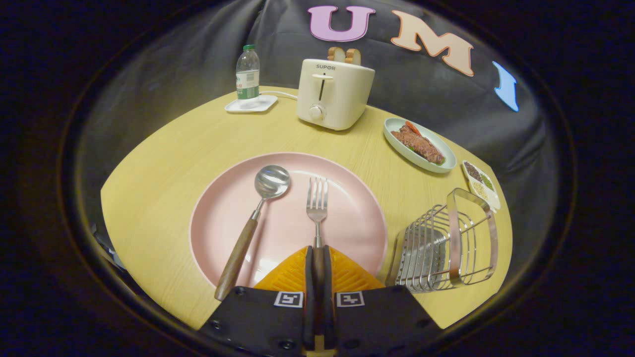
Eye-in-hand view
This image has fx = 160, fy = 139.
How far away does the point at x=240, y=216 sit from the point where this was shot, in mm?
165 mm

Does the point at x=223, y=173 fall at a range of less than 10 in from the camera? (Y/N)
Y

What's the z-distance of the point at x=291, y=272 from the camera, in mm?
94 mm

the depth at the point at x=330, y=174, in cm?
21.4 cm

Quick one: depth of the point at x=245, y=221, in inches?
6.4 in

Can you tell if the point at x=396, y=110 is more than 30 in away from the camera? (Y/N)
N

